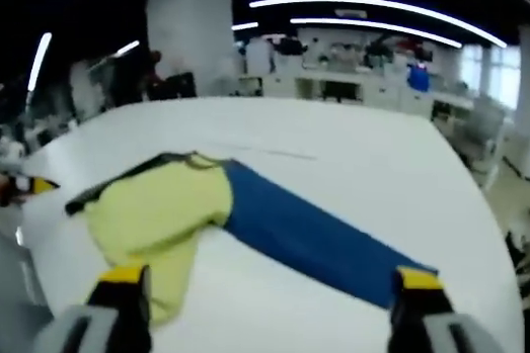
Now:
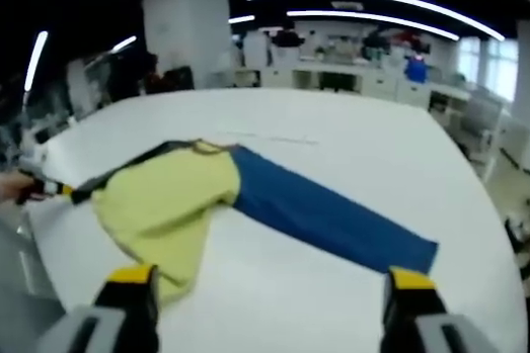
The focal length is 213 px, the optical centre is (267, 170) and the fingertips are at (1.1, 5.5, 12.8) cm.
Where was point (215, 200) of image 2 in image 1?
[205, 220]
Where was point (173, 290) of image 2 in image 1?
[161, 313]
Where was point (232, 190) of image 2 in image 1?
[223, 210]
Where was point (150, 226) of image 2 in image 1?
[140, 244]
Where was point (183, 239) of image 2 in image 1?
[172, 261]
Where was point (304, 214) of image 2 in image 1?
[296, 239]
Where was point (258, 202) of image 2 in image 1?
[250, 224]
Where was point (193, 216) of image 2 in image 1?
[182, 237]
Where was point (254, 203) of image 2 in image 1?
[245, 225]
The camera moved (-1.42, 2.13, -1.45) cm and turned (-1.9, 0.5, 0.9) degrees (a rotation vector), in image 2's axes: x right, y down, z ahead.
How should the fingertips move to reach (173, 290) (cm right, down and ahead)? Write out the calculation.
Match in image 1: (161, 313)
Lens distortion: too large to triangulate
Estimated depth ≈ 20.2 cm
Right of the camera ≈ -10.9 cm
Down from the camera ≈ 14.0 cm
Offset = (right, down, depth) - fingertips = (-10.9, 14.0, 20.2) - (1.1, 5.5, 12.8) = (-12.0, 8.5, 7.4) cm
Between the fingers? no
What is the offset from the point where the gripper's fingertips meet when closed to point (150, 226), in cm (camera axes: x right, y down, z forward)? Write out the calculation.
Match in image 1: (140, 244)
Lens distortion: too large to triangulate
Estimated depth ≈ 28.1 cm
Right of the camera ≈ -17.7 cm
Down from the camera ≈ 8.5 cm
Offset = (right, down, depth) - fingertips = (-17.7, 8.5, 28.1) - (1.1, 5.5, 12.8) = (-18.8, 3.0, 15.3) cm
Between the fingers? no
